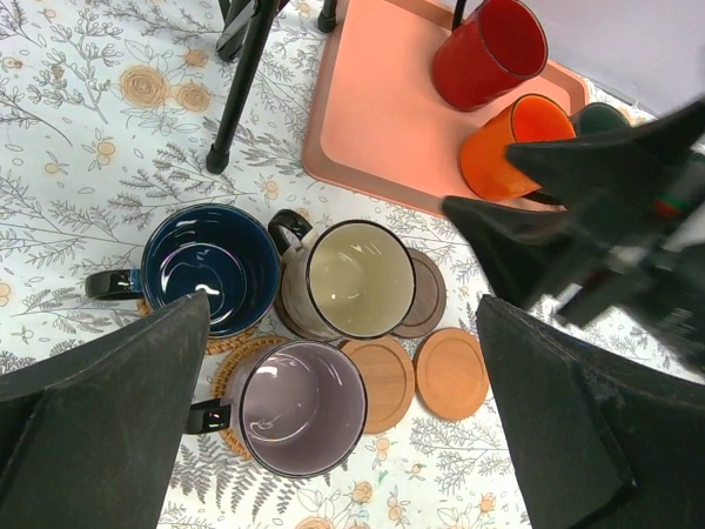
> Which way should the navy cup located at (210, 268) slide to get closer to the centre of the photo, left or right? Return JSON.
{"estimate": "right"}
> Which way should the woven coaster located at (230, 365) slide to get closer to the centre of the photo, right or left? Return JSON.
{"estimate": "right"}
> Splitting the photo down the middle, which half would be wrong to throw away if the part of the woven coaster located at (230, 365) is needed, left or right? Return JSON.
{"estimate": "left"}
